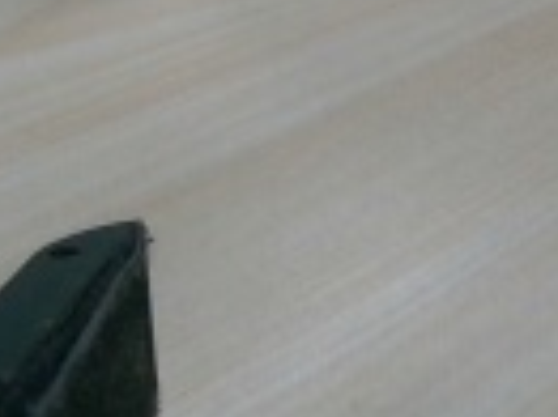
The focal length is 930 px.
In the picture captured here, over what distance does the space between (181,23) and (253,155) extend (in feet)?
0.145

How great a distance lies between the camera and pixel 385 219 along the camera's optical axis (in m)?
0.197

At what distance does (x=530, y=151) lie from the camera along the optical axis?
0.213 m

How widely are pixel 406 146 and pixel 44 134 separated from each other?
79mm

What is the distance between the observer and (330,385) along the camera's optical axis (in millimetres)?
172

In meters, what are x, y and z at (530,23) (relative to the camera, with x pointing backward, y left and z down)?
(-0.241, -0.067, -0.049)

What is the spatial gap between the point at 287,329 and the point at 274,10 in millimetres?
91

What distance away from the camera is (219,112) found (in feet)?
0.692

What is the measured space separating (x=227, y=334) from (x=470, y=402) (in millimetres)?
48

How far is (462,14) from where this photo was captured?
9.46 inches

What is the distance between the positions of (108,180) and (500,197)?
3.34 inches

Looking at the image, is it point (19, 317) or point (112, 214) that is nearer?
point (19, 317)

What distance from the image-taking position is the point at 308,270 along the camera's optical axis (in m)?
0.187

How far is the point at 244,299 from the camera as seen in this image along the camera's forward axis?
0.182 m

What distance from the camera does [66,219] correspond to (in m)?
0.190

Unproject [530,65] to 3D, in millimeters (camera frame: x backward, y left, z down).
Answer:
(-231, -64, -36)

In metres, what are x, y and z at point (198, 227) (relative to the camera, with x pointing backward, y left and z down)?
(-0.191, 0.016, 0.004)

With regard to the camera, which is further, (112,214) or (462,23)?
(462,23)

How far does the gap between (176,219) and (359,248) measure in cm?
3.8

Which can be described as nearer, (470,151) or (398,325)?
(398,325)

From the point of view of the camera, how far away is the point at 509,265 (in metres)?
0.192

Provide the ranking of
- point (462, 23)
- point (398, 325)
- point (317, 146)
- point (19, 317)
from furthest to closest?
point (462, 23) > point (317, 146) > point (398, 325) > point (19, 317)

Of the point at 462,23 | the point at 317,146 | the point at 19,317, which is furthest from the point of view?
the point at 462,23
